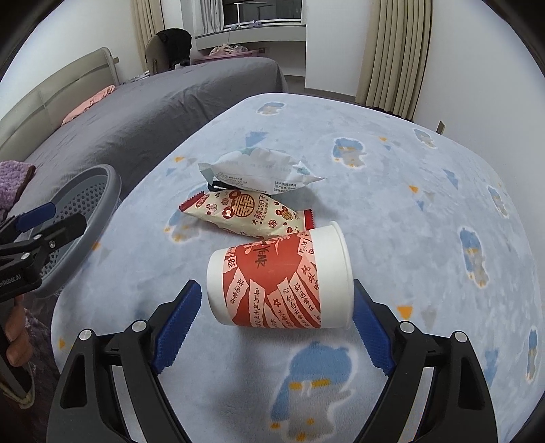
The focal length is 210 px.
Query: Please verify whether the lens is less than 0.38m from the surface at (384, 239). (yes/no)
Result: yes
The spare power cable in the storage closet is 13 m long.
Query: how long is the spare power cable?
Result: 13 m
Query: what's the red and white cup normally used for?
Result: holding drinks
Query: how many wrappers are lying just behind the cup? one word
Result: two
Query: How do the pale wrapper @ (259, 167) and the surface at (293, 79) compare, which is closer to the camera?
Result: The pale wrapper @ (259, 167).
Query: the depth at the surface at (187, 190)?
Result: About 0.238m from the camera.
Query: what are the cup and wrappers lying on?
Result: a pale flower-print cloth
